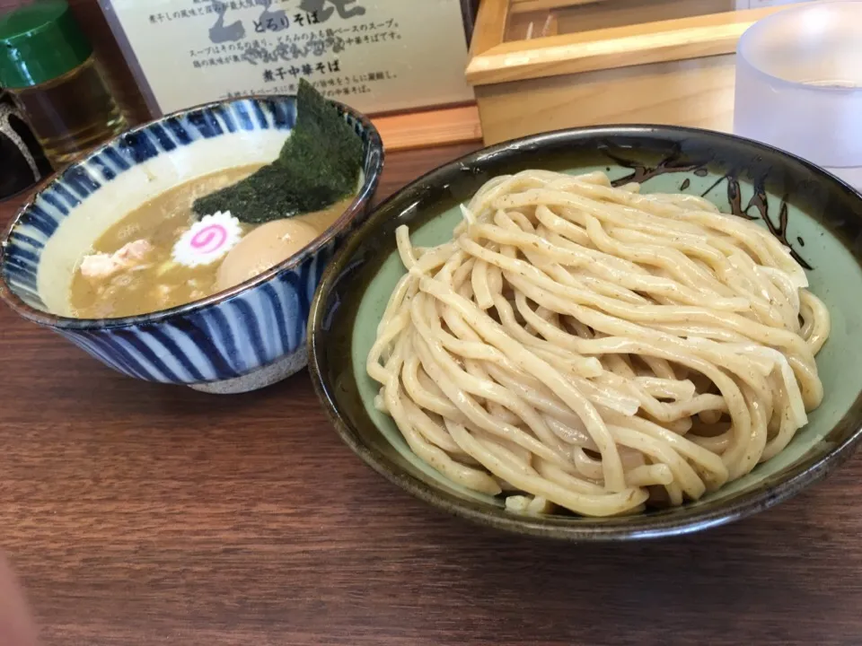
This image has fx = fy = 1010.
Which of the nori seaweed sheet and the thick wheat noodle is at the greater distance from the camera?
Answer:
the nori seaweed sheet
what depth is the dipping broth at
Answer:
approximately 460 millimeters
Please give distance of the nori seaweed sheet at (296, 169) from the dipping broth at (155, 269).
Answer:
approximately 80 millimeters
